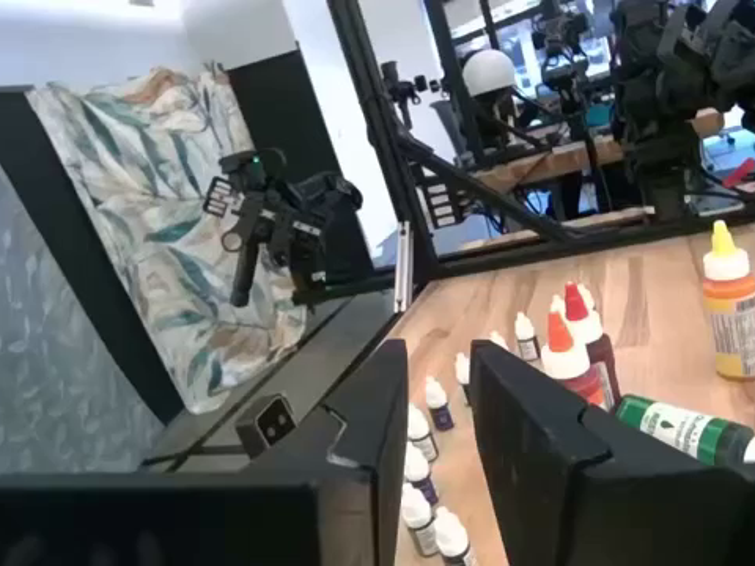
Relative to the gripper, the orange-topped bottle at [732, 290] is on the right.
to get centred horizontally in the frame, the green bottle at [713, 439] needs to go left.
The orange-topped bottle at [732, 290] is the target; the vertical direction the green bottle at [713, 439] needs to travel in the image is up.
